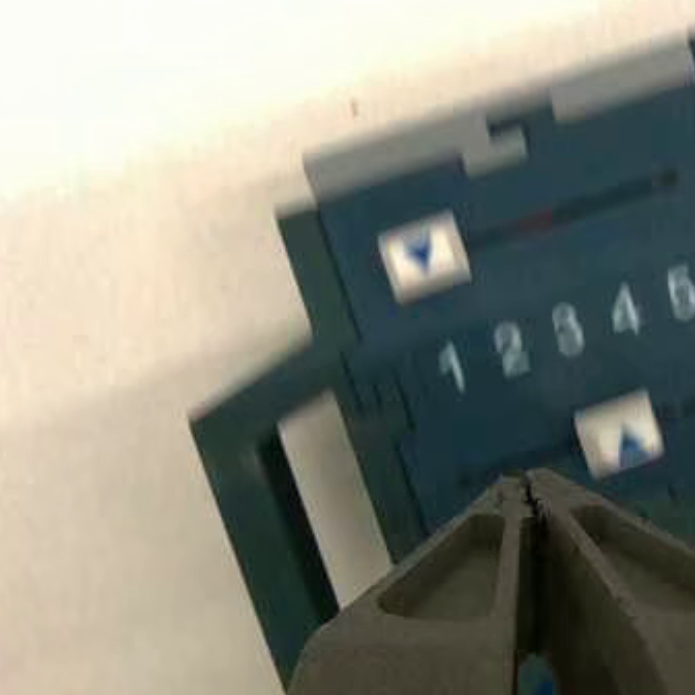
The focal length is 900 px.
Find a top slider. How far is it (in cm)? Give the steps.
Location: (425, 257)
Edges: (386, 270), (463, 244)
Apparent size = sqrt((463 - 386)^2 + (270 - 244)^2) = 81 px
True size: about 2.0 cm
Depth = focal length * true size / apparent size = 900 * 2.0 / 81 = 22.2 cm
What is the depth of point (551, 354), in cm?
22.6
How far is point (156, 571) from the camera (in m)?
0.31
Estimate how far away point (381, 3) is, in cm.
30.1
